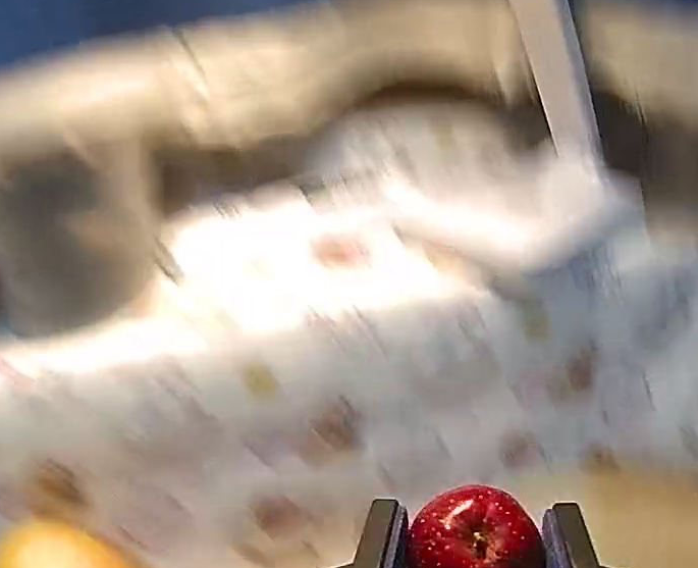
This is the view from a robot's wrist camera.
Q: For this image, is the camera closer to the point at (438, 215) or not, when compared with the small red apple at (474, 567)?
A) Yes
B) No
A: B
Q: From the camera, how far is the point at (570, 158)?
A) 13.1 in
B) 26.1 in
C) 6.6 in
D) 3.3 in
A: A
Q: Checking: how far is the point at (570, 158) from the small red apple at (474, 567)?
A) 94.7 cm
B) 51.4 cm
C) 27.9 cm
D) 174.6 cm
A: C
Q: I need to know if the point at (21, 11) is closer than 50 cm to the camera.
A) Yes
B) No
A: A
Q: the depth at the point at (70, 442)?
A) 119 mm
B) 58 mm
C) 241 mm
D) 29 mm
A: C
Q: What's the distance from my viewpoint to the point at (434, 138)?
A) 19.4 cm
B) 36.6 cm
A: B
